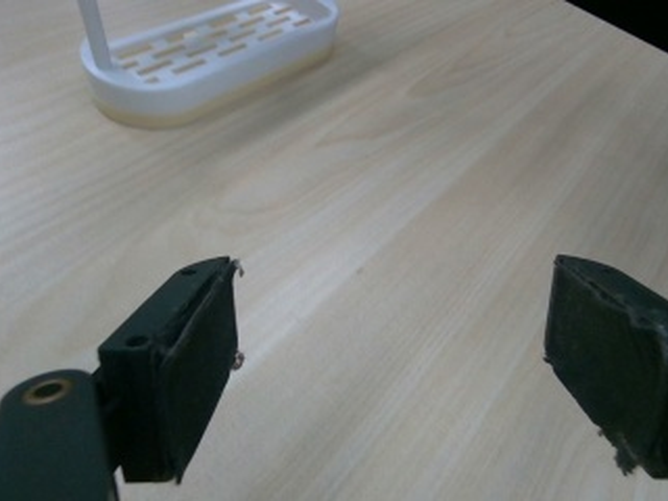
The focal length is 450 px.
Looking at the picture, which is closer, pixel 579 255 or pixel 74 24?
pixel 579 255

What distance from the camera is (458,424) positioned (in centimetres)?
17.3

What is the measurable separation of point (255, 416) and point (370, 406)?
0.141ft

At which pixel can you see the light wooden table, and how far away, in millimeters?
(416, 209), 238 millimeters

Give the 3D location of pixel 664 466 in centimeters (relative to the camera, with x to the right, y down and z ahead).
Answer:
(4.9, 3.2, 6.3)

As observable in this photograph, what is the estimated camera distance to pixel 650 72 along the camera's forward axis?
0.38 meters

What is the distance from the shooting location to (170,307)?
77 mm

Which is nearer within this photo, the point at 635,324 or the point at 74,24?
the point at 635,324

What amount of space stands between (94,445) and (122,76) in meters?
0.22

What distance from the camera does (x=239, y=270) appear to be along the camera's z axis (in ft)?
0.65

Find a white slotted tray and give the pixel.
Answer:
(211,53)

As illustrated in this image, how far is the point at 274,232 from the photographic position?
0.706 feet

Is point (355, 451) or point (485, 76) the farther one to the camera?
point (485, 76)

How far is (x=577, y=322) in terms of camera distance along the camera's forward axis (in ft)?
0.27

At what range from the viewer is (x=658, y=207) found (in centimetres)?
27.2

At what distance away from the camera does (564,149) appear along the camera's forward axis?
0.960 ft

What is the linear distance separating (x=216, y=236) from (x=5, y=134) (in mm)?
119

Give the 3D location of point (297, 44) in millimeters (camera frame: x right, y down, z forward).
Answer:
(-22, -126, 278)

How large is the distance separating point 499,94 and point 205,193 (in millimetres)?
221
